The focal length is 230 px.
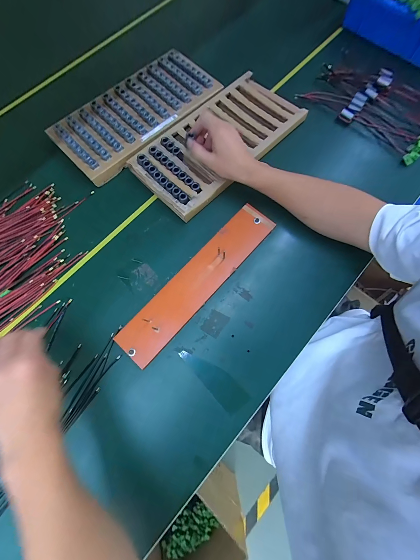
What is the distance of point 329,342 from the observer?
1.413ft

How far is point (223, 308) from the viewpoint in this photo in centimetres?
39.7

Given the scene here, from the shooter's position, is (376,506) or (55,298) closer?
(376,506)

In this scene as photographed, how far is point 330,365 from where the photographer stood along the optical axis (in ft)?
1.30

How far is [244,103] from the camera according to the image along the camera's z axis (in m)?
0.51

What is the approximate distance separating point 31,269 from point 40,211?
11.8cm

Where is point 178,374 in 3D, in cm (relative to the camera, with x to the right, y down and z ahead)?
(-5.0, 15.2, 36.6)

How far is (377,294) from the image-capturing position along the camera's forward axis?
1.09m

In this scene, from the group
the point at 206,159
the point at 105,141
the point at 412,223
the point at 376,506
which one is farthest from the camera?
the point at 105,141

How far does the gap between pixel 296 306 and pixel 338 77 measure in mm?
539

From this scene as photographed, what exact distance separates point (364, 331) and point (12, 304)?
2.023ft

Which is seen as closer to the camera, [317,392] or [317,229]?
[317,392]

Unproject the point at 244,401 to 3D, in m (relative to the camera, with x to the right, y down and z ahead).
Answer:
(0.054, 0.189, 0.353)

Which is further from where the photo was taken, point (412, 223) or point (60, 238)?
point (60, 238)

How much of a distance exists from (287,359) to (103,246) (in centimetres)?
38.6

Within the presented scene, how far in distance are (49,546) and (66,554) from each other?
19mm

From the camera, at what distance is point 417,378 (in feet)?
0.67

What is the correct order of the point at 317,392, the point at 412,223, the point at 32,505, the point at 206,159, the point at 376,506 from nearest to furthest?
the point at 376,506, the point at 32,505, the point at 412,223, the point at 317,392, the point at 206,159

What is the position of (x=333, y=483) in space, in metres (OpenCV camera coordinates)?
(0.113, 0.187, 0.209)

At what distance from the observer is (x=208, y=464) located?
0.33 meters

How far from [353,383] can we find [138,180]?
51.0 centimetres

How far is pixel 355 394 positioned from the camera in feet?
0.88

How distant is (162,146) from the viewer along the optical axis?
1.516 feet
